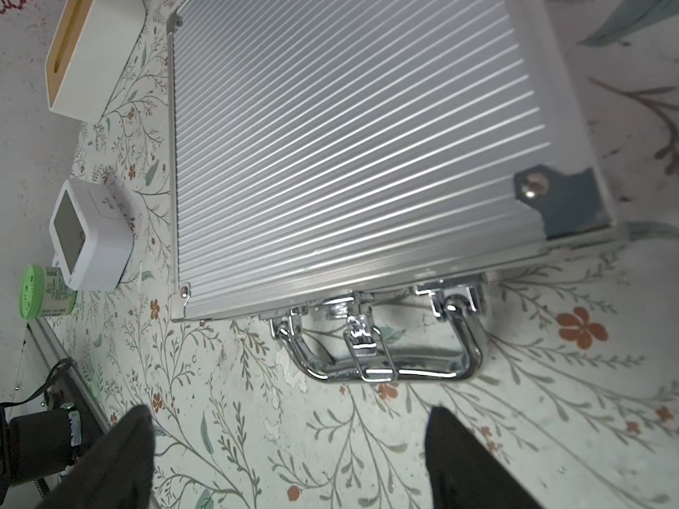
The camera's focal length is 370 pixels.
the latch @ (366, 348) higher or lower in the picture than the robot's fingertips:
higher
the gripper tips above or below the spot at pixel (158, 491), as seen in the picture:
above
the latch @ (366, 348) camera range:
0.18m
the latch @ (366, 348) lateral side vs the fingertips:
right
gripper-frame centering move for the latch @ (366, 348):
right: 0.04m and down: 0.04m
